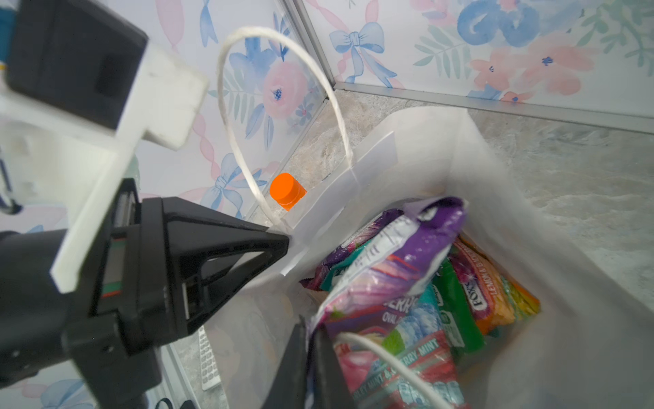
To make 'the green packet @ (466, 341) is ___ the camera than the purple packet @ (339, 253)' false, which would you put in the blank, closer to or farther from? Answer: Farther from
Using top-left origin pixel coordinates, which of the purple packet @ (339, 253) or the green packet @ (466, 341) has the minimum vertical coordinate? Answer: The purple packet
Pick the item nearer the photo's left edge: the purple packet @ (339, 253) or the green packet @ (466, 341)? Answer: The purple packet
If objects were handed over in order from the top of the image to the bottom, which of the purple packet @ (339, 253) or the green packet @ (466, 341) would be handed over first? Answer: The purple packet
